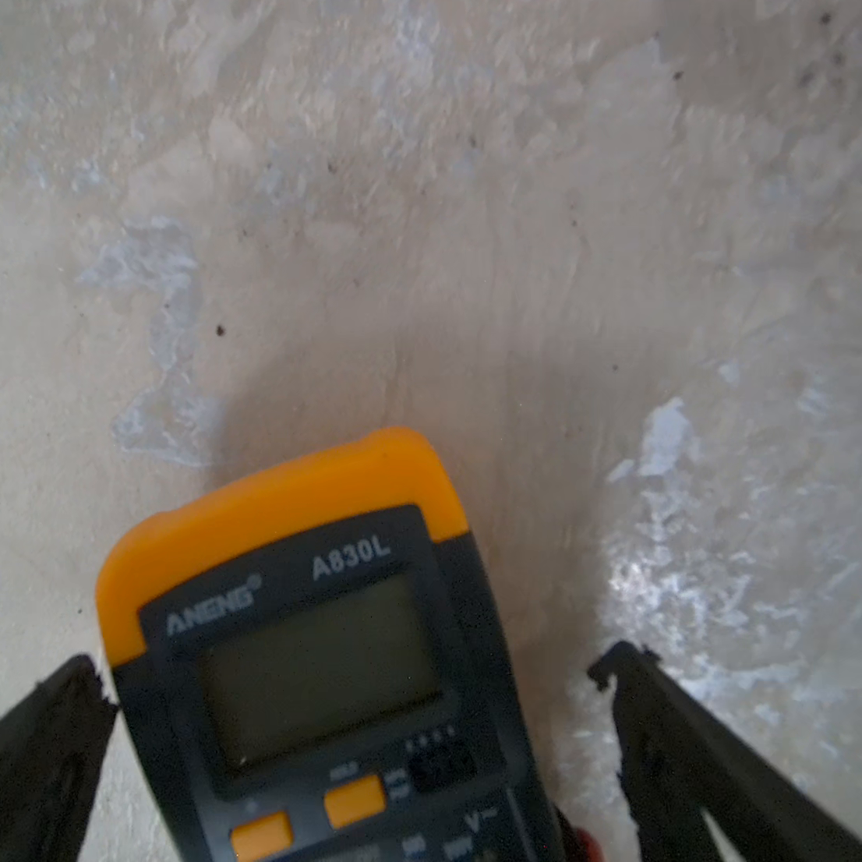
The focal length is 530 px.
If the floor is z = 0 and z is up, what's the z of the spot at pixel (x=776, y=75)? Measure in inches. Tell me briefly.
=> Relative to the floor, the height of the spot at pixel (x=776, y=75) is 0.0 in.
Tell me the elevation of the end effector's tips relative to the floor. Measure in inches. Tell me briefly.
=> To bring its tips level with the floor, the hand must descend 1.3 in.
